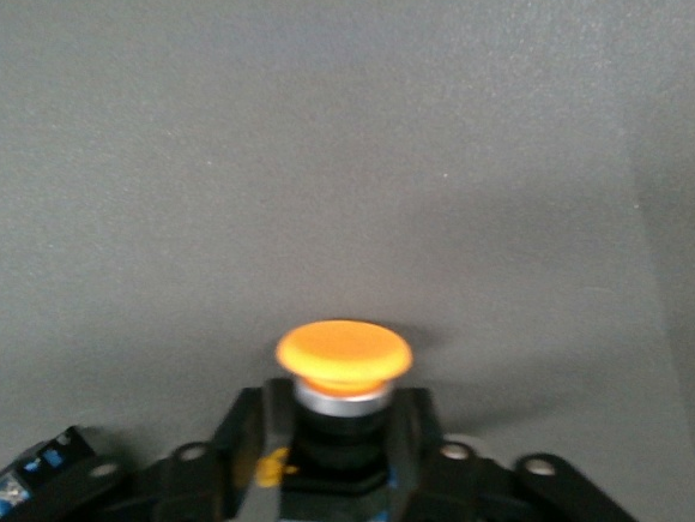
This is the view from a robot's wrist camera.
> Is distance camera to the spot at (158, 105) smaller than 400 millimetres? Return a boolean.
True
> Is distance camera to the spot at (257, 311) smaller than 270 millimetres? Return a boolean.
True
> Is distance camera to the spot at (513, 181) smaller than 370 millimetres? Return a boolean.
True
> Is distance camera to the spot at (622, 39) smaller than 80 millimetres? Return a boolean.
False
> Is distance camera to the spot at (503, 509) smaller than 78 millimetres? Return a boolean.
False
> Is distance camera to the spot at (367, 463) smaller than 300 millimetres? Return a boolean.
True
